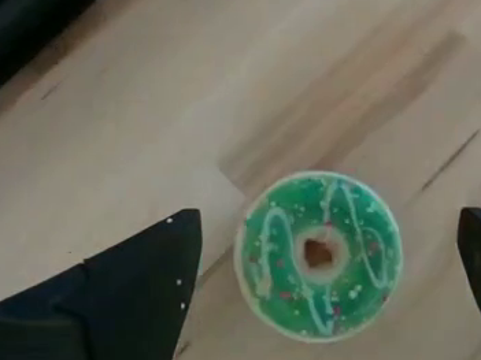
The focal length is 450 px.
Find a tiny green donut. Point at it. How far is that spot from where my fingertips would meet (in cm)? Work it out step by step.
Where the fingertips would meet: pixel (334, 231), depth ≈ 11.0 cm
Tiny green donut: pixel (319, 249), depth ≈ 12.8 cm
Forward = object depth − fingertip depth = 12.8 − 11.0 = 1.8 cm
Right of the fingertips ≈ -0.2 cm
Down from the fingertips ≈ 0.9 cm
Straight-line distance = √(forward² + right² + down²) = √(1.8² + (-0.2)² + 0.9²) = 2.0 cm
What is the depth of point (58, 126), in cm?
15.3
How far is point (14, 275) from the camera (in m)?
0.146
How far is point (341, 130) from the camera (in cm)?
14.9
